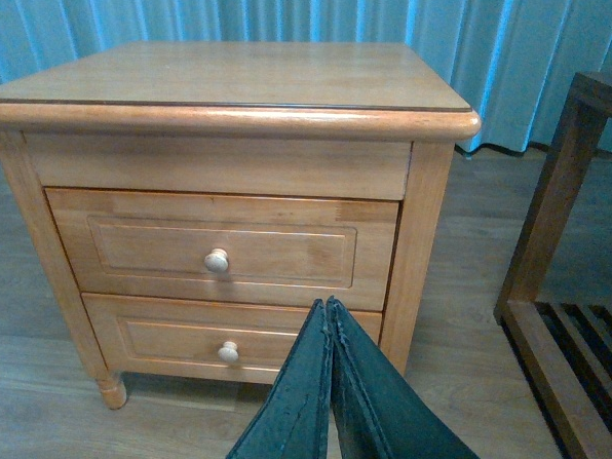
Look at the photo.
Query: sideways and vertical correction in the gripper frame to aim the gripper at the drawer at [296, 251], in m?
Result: 0.004 m right, 0.178 m down.
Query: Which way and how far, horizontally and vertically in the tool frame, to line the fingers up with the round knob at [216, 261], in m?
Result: 0.080 m left, 0.185 m down.
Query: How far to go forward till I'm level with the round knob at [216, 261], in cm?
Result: 27.3 cm.
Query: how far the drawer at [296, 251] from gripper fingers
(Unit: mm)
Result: 334 mm.
